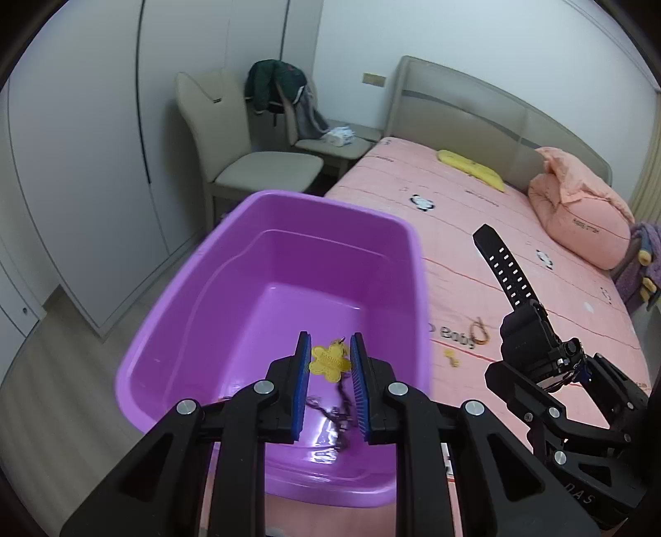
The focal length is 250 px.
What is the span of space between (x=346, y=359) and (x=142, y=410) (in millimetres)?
169

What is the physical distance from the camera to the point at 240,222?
0.322 metres

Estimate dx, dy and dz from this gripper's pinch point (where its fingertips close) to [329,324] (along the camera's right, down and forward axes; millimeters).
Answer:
(-4, 48, 306)

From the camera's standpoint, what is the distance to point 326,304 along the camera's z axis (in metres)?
0.466

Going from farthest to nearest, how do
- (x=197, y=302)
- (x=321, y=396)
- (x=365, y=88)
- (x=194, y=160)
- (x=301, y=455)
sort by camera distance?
(x=365, y=88)
(x=194, y=160)
(x=321, y=396)
(x=301, y=455)
(x=197, y=302)

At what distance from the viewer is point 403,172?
104.5 cm

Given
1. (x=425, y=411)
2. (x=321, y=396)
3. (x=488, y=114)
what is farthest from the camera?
(x=488, y=114)

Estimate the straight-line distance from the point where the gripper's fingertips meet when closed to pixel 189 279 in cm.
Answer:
18.1

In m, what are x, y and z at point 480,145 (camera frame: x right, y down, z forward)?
(1.005, -0.882, 1.324)

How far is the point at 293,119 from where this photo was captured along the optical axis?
1168mm

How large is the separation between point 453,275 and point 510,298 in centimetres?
46.5

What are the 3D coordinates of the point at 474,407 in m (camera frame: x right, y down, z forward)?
(0.045, 0.041, 0.062)

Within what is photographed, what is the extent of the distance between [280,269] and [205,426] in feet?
1.325

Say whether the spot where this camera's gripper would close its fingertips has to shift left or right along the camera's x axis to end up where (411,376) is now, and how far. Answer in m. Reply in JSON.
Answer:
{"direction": "right", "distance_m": 0.071}

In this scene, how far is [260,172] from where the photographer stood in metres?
0.924

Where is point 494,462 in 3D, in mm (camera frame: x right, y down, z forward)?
(41, 46, 40)

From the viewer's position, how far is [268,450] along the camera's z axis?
10.84 inches

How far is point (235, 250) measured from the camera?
328 millimetres

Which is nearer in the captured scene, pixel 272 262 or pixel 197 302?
pixel 197 302

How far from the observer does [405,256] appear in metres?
0.330

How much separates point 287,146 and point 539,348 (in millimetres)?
1480

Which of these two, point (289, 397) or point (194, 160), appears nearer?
point (289, 397)

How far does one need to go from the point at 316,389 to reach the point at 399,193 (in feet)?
2.473

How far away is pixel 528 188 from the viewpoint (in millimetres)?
1317

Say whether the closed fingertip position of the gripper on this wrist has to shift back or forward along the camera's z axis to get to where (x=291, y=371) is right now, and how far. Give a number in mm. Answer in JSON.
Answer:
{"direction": "back", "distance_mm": 43}

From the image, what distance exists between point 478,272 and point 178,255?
1.296m

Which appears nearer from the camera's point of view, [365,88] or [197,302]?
[197,302]
